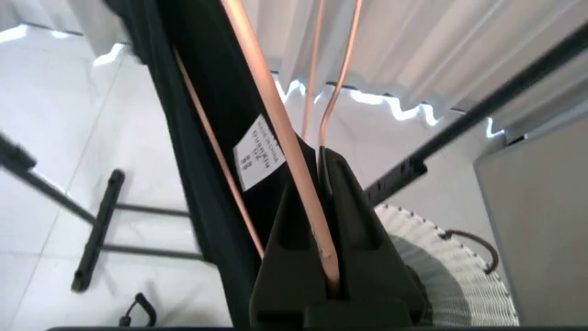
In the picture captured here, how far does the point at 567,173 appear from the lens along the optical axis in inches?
44.04

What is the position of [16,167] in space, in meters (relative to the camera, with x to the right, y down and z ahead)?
(-0.544, 0.005, 0.581)

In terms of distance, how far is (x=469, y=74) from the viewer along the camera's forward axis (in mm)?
1287

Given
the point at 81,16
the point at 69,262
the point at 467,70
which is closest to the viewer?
the point at 69,262

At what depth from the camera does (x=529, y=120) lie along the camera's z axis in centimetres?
143.3

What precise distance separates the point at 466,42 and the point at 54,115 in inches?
62.34

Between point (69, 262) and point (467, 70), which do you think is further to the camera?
point (467, 70)

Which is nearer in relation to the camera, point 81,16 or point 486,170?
point 81,16

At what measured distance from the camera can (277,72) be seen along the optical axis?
1406 mm

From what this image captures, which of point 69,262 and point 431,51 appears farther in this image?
point 431,51

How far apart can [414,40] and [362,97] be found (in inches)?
14.29

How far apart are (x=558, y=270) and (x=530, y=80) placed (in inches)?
46.79

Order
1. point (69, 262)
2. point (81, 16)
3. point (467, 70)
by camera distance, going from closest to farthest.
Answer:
point (69, 262) → point (81, 16) → point (467, 70)

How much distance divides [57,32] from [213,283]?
4.035ft

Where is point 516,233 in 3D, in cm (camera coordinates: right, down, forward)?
(95.6, 28.7, 125.2)

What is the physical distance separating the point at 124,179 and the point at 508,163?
5.296ft

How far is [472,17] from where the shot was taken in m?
1.033

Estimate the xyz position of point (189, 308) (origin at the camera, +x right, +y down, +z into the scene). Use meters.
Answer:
(-0.332, 0.464, 0.963)

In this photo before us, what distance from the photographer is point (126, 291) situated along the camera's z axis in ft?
3.094

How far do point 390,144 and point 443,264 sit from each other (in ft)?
2.240

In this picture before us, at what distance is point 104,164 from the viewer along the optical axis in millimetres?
1091

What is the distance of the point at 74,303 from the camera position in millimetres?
900

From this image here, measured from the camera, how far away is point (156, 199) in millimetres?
1079
